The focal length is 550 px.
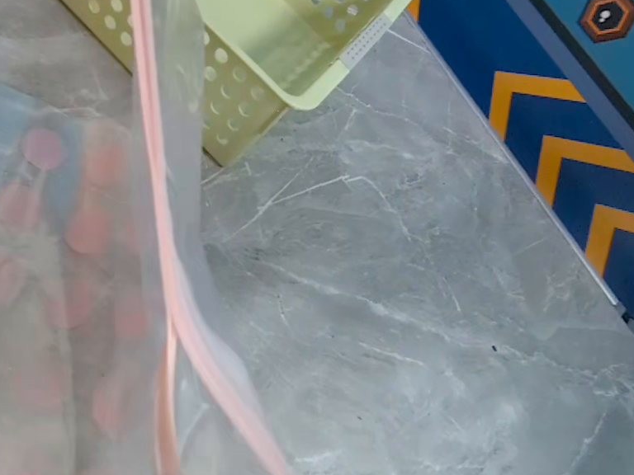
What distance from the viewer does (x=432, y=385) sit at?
0.414m

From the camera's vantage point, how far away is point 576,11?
623mm

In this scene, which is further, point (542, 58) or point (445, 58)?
point (445, 58)

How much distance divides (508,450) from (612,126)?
0.353 metres

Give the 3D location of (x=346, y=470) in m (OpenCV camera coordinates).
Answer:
(0.012, 0.126, 0.342)

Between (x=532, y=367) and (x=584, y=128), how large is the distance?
27.8 centimetres

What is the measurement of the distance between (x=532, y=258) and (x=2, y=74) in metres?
0.460

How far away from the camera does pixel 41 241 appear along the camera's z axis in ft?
0.910

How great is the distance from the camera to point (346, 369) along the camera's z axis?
1.222ft

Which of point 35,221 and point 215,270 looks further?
point 215,270

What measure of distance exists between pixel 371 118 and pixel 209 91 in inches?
7.89

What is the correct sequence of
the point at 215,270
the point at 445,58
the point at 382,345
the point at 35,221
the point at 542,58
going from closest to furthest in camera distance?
the point at 35,221, the point at 215,270, the point at 382,345, the point at 542,58, the point at 445,58

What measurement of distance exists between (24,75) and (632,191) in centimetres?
58.6

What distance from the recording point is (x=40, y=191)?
0.288m

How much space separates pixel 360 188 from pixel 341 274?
0.081 m

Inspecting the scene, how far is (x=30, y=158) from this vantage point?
0.292 meters

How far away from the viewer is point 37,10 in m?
0.337

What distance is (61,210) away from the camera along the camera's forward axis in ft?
0.958

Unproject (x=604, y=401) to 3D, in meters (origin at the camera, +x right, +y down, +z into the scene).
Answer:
(0.218, 0.121, 0.523)

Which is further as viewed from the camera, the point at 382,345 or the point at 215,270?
the point at 382,345

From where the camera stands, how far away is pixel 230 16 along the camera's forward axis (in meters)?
0.447

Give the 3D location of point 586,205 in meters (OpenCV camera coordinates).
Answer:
(0.268, -0.033, 0.672)

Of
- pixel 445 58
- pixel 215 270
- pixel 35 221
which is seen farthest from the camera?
pixel 445 58
